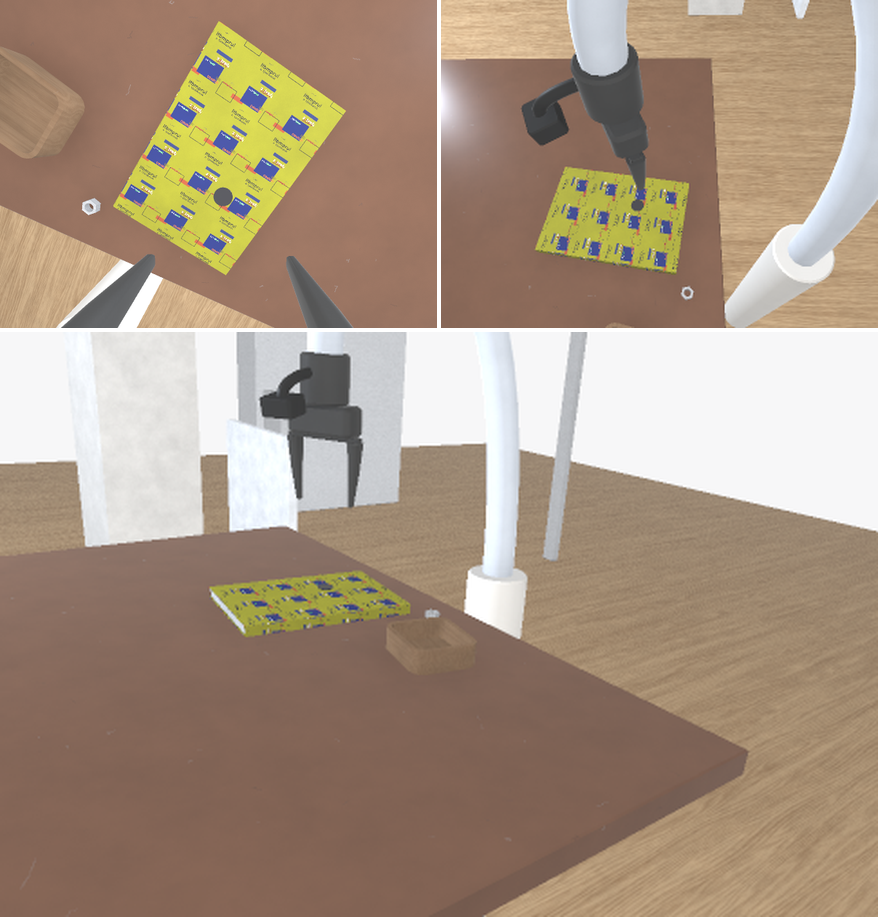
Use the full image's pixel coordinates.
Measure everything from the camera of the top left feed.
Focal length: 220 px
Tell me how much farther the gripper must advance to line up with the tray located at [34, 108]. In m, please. approx. 0.127 meters
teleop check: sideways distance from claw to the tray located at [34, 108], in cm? left 21.4 centimeters
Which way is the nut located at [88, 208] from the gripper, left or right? left
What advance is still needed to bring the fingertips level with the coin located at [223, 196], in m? approx. 0.114 meters
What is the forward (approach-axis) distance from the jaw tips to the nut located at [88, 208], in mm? approx. 127 millimeters
